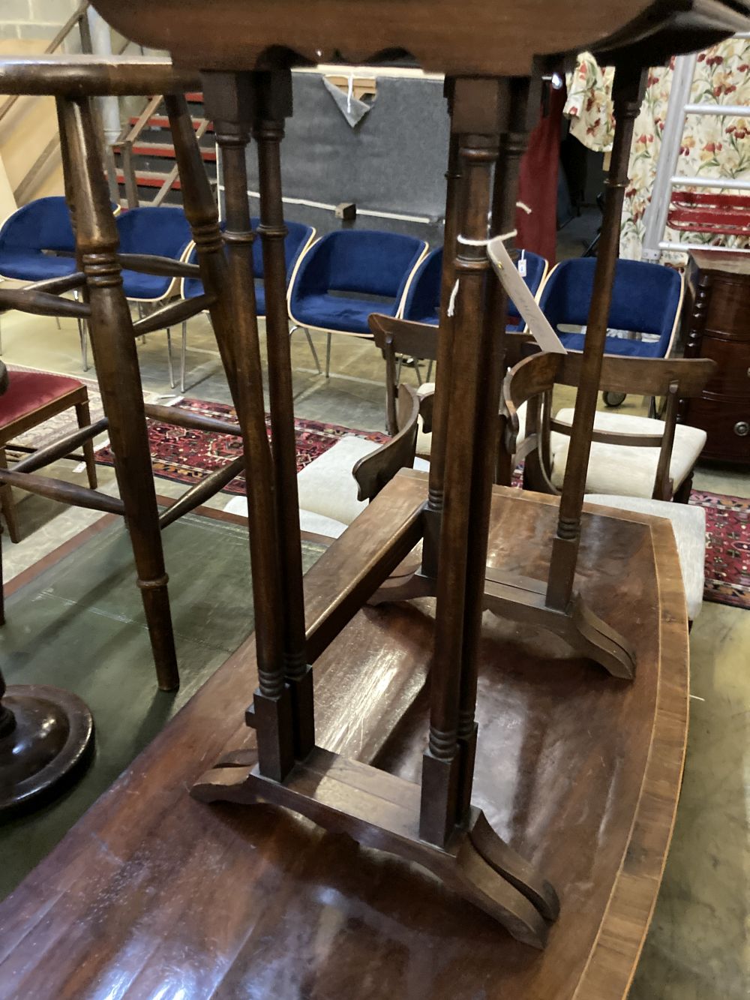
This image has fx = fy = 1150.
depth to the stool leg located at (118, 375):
43.7in
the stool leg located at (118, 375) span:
22.4in
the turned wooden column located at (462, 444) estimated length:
20.9in
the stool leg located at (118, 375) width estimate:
1.5in
